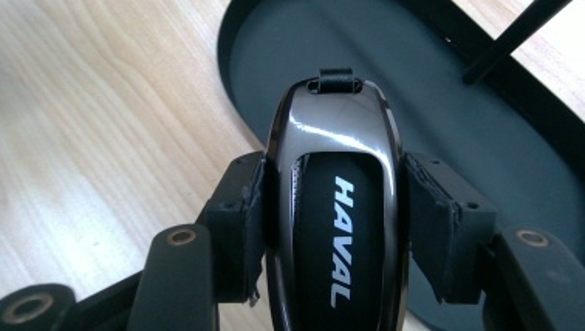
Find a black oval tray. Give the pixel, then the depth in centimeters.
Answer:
(520, 129), 22.2 centimeters

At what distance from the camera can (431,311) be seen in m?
0.206

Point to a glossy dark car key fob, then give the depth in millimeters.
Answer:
[336, 206], 83 millimeters

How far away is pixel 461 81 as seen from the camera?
0.232 m

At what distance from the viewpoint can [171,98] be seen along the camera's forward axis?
0.249 metres

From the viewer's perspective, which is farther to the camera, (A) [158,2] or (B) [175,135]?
(A) [158,2]

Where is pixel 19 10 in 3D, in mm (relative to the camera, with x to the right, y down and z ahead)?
(-217, -124, 273)

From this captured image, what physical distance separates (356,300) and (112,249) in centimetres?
20.6

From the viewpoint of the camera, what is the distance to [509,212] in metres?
0.214

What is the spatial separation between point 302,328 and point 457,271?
0.040 metres

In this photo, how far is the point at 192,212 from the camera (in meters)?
0.233

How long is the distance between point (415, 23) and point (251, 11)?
12.3cm

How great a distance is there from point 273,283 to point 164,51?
0.738 ft

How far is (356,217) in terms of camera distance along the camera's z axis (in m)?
0.083

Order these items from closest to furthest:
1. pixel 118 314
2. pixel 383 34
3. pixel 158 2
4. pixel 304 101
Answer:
1. pixel 118 314
2. pixel 304 101
3. pixel 383 34
4. pixel 158 2

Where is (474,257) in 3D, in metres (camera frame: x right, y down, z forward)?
(0.037, 0.019, 0.068)

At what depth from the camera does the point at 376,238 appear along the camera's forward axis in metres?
0.082

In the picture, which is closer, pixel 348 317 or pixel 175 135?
pixel 348 317

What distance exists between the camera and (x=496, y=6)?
0.784 feet
